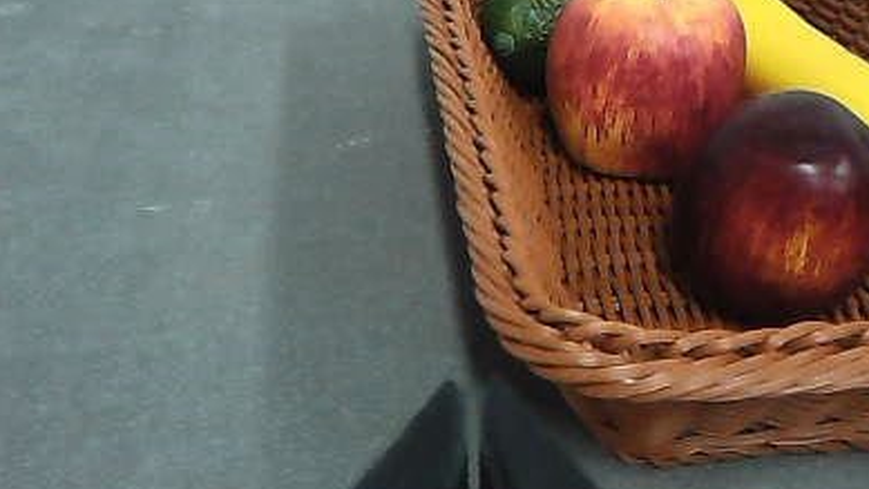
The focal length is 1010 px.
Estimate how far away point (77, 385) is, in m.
0.292
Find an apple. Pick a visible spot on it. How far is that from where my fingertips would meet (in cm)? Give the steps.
Where the fingertips would meet: at (483, 410), depth ≈ 12.3 cm
Apple: at (648, 41), depth ≈ 33.2 cm
Ahead = object depth − fingertip depth = 33.2 − 12.3 = 20.9 cm
Right of the fingertips ≈ 5.6 cm
Down from the fingertips ≈ -7.1 cm
Distance = √(ahead² + right² + down²) = √(20.9² + 5.6² + (-7.1)²) = 22.8 cm
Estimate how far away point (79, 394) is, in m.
0.289
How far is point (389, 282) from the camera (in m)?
0.334
